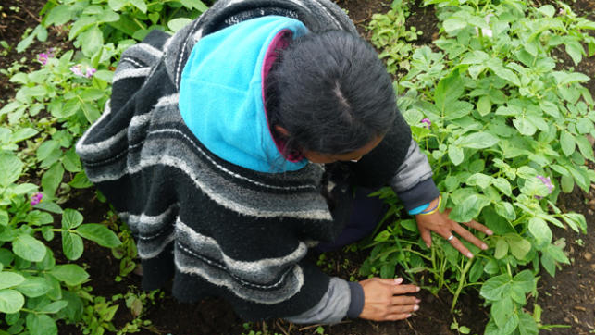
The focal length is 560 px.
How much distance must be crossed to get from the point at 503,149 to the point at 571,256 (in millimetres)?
638

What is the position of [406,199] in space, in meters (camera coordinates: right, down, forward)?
(0.38, 0.11, 1.91)

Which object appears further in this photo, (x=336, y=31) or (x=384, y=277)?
(x=384, y=277)

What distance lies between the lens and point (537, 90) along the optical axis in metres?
1.88

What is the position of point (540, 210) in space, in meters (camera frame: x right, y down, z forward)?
(0.75, 0.13, 1.66)

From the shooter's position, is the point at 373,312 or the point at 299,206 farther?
the point at 373,312

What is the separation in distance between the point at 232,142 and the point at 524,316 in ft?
3.96

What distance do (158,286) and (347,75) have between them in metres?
1.24

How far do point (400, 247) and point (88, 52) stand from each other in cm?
144

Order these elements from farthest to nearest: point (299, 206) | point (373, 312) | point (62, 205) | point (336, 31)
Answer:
point (62, 205)
point (373, 312)
point (299, 206)
point (336, 31)

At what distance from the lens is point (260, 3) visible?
1.58 meters

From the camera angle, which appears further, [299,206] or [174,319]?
[174,319]

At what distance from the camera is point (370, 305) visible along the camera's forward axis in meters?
2.02

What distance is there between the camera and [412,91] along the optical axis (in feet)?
6.98

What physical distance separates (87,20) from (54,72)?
0.35 meters

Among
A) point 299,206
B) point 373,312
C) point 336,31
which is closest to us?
point 336,31

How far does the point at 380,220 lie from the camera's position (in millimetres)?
2213

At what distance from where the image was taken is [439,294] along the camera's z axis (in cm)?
211

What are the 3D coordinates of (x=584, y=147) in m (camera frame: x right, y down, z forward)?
(1.01, -0.07, 1.88)

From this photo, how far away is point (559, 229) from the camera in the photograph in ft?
7.28

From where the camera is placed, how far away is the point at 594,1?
285 centimetres

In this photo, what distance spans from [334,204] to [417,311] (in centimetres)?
56

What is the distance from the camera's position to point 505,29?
194cm
